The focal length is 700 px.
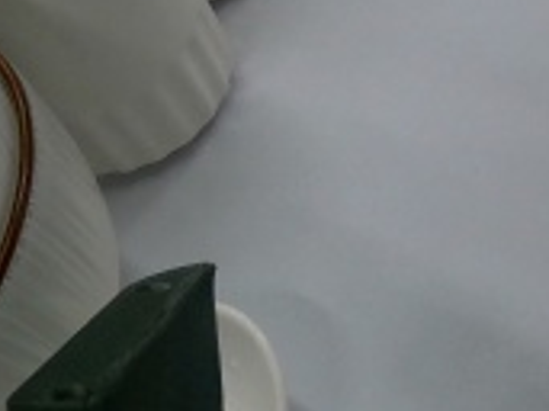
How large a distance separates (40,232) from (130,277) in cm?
6.8

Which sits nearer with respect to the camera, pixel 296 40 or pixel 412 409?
pixel 412 409

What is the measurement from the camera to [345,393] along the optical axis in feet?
0.502

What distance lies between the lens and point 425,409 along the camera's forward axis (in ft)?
0.473

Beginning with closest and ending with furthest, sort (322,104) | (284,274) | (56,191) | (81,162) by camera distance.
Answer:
(56,191), (81,162), (284,274), (322,104)

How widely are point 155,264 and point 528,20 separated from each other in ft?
0.401

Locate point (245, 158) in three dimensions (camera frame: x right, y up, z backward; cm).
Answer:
(-0.7, 1.3, -20.1)

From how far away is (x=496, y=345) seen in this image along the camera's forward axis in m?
0.145

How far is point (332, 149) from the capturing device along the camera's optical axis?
192 mm

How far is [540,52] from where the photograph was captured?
18.4 cm

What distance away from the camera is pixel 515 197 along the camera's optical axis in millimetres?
163

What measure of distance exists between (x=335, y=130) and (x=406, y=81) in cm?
2.4

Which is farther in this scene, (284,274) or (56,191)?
(284,274)

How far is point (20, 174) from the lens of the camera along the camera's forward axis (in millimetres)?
128

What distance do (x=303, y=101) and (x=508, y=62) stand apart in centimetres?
5.9

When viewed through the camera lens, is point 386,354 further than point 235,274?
No

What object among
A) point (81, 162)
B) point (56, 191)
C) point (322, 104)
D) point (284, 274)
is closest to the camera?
point (56, 191)

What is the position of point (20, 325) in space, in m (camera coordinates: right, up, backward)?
(-0.040, -0.020, -0.121)

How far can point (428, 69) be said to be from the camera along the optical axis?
0.640ft

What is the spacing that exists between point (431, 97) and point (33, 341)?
117 mm

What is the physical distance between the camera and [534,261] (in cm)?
15.2

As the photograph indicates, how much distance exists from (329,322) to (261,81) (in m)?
0.084

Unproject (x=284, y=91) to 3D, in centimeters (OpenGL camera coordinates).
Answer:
(0.4, 3.3, -21.0)
